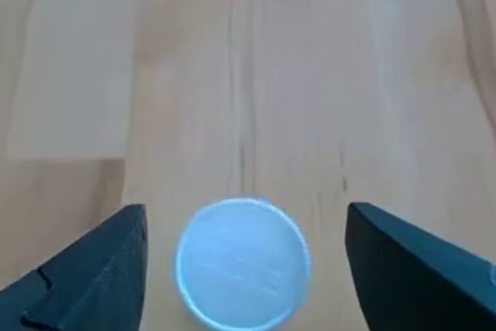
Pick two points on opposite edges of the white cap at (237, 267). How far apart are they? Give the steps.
Actual size ≈ 2.7 cm
Opposite edges: (175, 267), (310, 267)
Size in pixels = 310 − 175 = 135 px
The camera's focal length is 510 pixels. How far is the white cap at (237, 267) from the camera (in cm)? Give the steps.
Distance from the camera = focal length × actual size / size in pixels = 510 × 2.7 / 135 = 10.2 cm
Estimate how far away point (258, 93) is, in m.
0.18
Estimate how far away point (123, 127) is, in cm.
18.0
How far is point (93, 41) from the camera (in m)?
0.20
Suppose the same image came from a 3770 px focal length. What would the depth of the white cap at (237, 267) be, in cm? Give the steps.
Distance from the camera = focal length × actual size / size in pixels = 3770 × 2.7 / 135 = 75.4 cm
